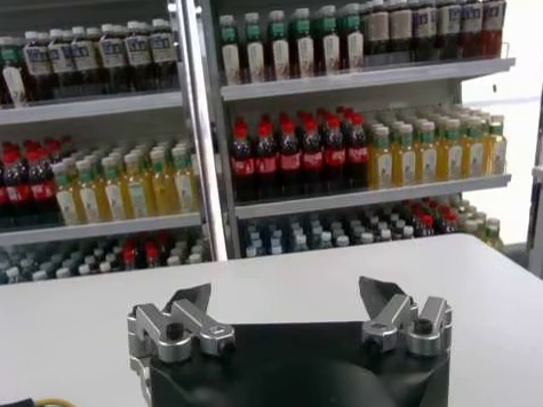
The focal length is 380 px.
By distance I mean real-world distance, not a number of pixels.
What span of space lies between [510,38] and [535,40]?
11.2 cm

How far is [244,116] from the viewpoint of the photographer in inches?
55.90

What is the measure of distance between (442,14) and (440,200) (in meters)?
0.613

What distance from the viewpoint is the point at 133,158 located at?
114.9 centimetres

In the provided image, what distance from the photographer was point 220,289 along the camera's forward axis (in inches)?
21.81

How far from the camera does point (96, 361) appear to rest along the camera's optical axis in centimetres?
42.7

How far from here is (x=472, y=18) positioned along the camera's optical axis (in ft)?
3.633

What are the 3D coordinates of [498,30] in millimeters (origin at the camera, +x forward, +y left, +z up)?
(1123, -682, 519)

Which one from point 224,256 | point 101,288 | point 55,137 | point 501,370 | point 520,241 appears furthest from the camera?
point 520,241

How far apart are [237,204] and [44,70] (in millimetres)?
673

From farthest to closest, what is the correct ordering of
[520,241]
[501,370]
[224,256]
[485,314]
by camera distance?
[520,241], [224,256], [485,314], [501,370]

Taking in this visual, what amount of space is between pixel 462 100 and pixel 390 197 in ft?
2.027

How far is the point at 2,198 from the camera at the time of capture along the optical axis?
1148 millimetres

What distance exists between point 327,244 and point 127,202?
63.8 centimetres

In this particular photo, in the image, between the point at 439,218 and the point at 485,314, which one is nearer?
the point at 485,314

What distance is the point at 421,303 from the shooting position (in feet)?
1.551

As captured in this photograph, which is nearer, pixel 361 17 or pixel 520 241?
pixel 361 17

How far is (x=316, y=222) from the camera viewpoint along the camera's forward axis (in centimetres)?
132.7

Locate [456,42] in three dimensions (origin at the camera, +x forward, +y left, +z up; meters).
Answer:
(1.133, -0.559, 0.484)

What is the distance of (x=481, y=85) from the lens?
148.6 centimetres

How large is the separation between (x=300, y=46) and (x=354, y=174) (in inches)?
16.37

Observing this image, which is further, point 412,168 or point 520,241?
point 520,241

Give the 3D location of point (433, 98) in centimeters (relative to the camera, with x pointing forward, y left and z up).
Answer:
(147.8, -63.7, 41.0)
